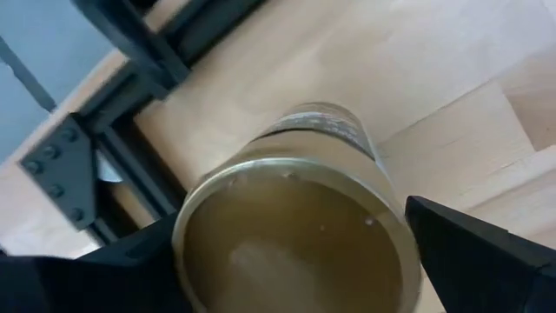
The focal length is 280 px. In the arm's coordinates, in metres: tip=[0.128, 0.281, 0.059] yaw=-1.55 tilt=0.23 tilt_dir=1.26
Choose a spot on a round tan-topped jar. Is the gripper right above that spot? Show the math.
Round tan-topped jar: pixel (295, 235)
Spot straight below the gripper: (306, 208)
Error right in the picture: about 0.002 m
Error up in the picture: about 0.011 m, ignoring height (the point only appears below the landing spot because of the viewpoint)
Picture right, in the arm's axes = (cos(yaw), sin(yaw)) = (cos(-1.55), sin(-1.55)) = (0.021, -1.000)
Picture up, in the arm's axes = (-sin(yaw), cos(yaw)) = (1.000, 0.021)
Move = error right * picture right + error up * picture up = 0.002 * (0.021, -1.000) + 0.011 * (1.000, 0.021) = (0.011, -0.002) m
New position = tip + move = (0.128, 0.281) + (0.011, -0.002) = (0.139, 0.279) m
Distance to move = sqrt(0.011^2 + (-0.002)^2) = 0.011 m
Lined up (within 0.02 m)? 0.011 < 0.02, so yes
